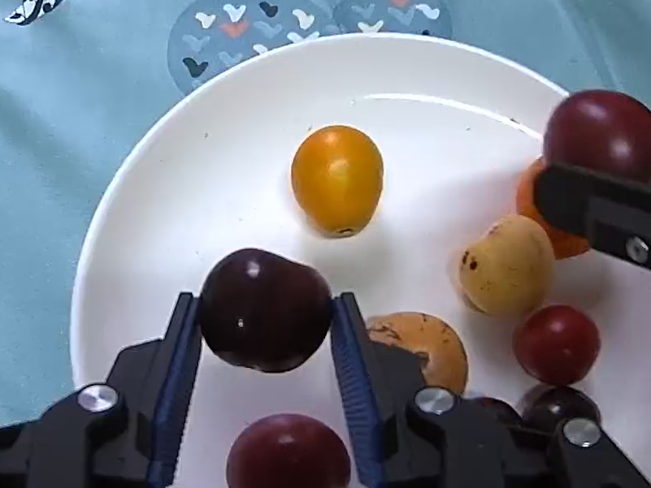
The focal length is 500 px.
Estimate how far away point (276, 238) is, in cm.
20.5
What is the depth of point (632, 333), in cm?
16.4
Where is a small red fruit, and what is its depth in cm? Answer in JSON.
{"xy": [557, 343], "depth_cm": 15.0}
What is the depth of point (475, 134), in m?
0.226
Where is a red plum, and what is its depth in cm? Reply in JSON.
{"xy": [288, 468], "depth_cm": 12.7}
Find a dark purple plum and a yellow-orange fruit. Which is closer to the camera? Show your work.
Dark purple plum: pixel (266, 311), depth ≈ 10.0 cm
Yellow-orange fruit: pixel (337, 179), depth ≈ 18.3 cm
Depths: 10.0 < 18.3
Closer: dark purple plum
